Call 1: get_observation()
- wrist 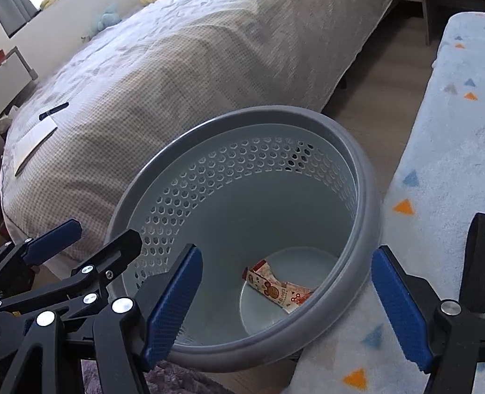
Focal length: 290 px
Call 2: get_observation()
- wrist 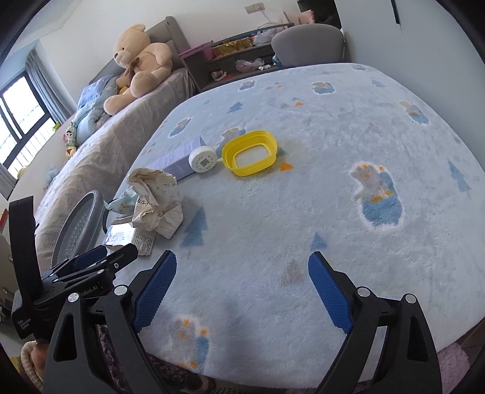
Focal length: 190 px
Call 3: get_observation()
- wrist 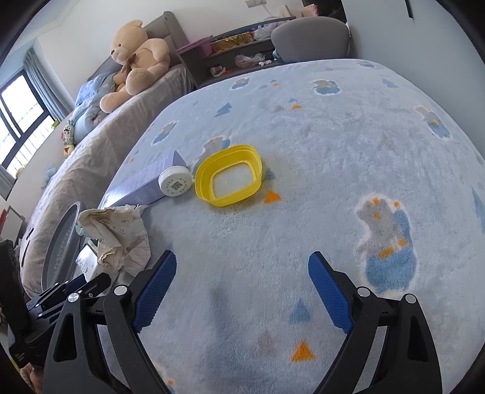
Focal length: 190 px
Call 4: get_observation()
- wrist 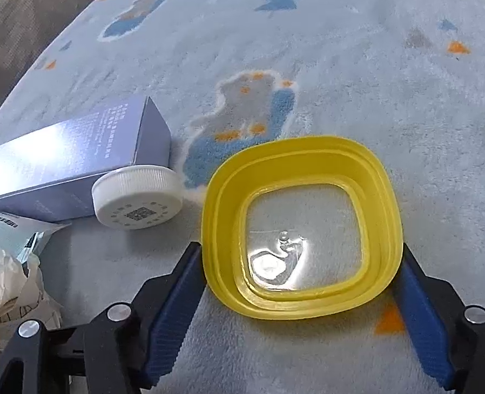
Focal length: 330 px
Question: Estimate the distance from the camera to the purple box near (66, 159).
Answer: Approximately 5.6 inches.

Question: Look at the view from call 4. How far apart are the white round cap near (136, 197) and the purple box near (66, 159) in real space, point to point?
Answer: It comes to 2.1 inches.

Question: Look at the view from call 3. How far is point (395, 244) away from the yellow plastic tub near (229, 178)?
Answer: Estimated: 6.9 inches.

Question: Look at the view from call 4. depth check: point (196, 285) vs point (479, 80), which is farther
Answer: Point (479, 80) is the more distant one.

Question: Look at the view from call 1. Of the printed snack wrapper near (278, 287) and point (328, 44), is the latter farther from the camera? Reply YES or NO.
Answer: YES

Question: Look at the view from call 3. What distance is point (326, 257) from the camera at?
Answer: About 4.8 inches from the camera.

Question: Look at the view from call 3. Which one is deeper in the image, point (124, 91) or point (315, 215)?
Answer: Point (124, 91), it's more distant.

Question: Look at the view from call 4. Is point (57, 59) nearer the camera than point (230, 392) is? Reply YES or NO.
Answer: NO

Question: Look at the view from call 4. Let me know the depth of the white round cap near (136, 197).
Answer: Depth: 4.8 inches.

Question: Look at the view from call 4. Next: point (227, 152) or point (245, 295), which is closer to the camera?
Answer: Point (245, 295) is closest.

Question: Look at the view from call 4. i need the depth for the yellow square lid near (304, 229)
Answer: The depth is 5.3 inches.

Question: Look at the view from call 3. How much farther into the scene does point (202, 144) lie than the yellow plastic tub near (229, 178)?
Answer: 2.6 inches farther.

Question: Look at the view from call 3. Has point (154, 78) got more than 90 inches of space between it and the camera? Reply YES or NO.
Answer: NO

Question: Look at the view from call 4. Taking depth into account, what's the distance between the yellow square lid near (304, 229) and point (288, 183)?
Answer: I get 0.9 inches.

